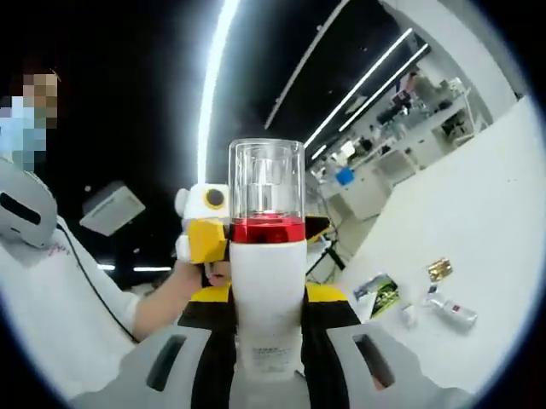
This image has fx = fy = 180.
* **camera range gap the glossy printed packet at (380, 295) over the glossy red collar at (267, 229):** 0.29 metres
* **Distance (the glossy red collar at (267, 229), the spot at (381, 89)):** 5.99 metres
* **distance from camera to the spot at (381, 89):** 3.73 metres
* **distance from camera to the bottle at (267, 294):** 0.08 metres
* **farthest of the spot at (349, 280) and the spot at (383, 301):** the spot at (349, 280)
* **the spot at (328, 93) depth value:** 3.65 metres
